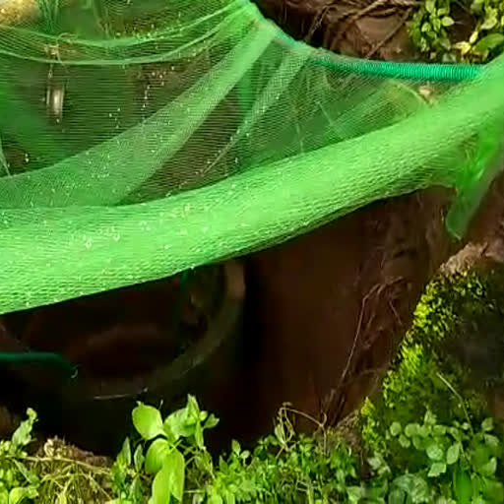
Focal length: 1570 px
depth of the broad green leaf located at column 175, row 472 (m): 3.43
sensor-to-spot at pixel column 185, row 178 distance (m): 3.66
the spot at pixel column 481, row 316 vs the spot at pixel column 197, row 220 nearer camera: spot at pixel column 197, row 220
the spot at pixel column 39, row 242 observed depth (m): 3.07
the broad green leaf located at column 175, row 472–the spot at pixel column 185, row 178 distance (m): 0.69
point-to-point distance the spot at pixel column 197, row 220–the spot at pixel column 39, row 242 (m): 0.31
